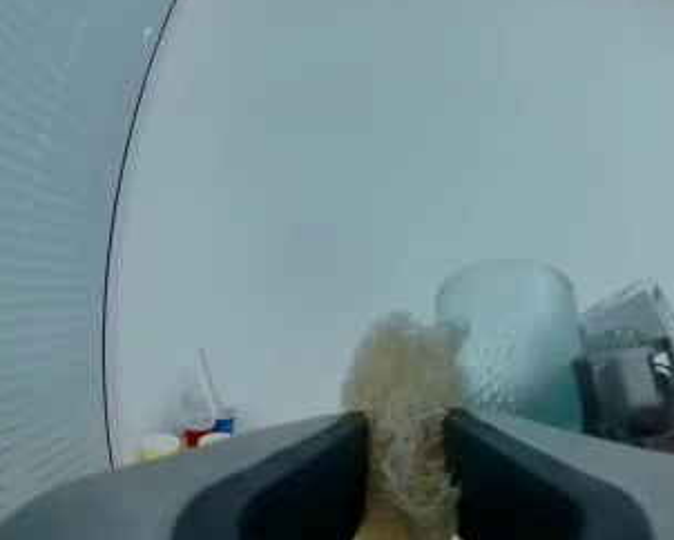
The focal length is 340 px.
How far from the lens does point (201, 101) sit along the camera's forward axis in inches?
28.63

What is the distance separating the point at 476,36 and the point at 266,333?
38.91 inches

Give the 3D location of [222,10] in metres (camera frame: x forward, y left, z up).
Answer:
(0.700, 0.309, 0.627)

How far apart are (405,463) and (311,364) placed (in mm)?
710

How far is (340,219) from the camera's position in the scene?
31.08 inches

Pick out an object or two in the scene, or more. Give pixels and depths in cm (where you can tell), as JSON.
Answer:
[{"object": "sponge", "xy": [402, 436], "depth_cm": 10.2}, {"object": "cup", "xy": [514, 335]}]

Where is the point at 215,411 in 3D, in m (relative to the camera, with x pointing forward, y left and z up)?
(0.750, 0.285, -0.324)

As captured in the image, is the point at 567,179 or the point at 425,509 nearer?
the point at 425,509

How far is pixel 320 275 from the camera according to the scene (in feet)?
2.59

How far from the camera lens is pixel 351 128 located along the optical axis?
0.79 m

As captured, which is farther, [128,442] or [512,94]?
[512,94]

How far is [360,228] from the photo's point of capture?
0.79 meters

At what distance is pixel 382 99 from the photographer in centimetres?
79.1

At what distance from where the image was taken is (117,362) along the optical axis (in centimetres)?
55.2

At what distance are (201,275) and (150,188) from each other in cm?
25.5

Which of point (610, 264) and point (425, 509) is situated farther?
point (610, 264)

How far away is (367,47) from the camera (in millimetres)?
797

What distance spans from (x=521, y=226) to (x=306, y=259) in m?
0.54
